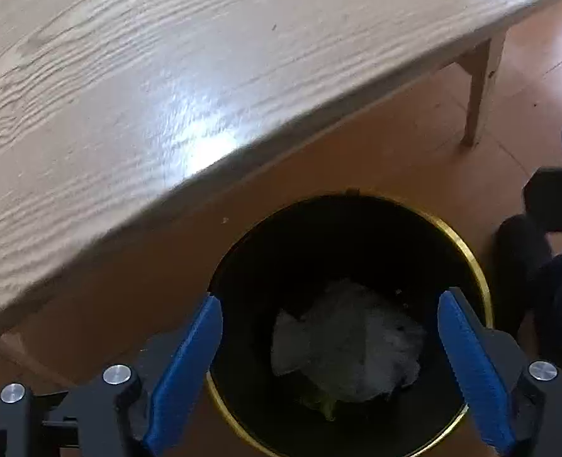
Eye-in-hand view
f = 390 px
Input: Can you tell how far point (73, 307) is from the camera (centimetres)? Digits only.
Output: 59.0
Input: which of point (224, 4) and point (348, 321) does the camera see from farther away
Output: point (348, 321)
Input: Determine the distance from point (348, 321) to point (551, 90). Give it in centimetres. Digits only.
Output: 70.4
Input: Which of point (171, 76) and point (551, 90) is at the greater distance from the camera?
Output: point (551, 90)
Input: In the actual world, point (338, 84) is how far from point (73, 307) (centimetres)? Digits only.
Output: 61.4
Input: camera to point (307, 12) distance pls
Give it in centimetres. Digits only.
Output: 17.9
